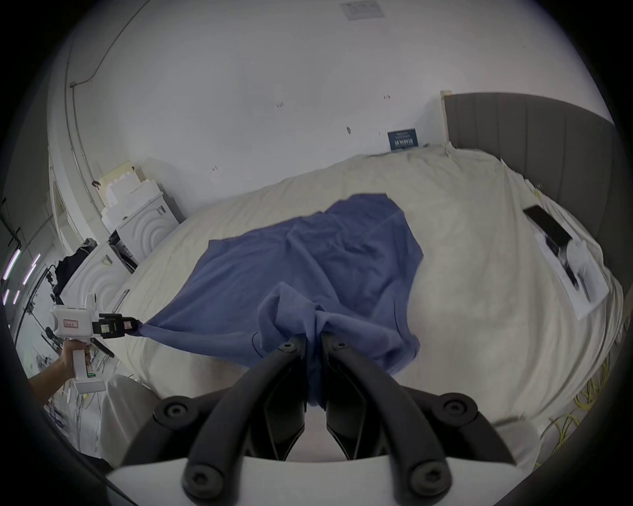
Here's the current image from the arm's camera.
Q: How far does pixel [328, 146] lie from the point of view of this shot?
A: 101.8 cm
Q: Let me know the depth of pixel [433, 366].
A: 17.0 cm
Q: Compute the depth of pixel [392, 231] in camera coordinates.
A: 33.3 cm
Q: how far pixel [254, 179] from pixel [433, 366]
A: 136.3 cm
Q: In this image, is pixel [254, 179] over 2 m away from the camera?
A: No
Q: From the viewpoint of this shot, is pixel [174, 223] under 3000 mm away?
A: Yes
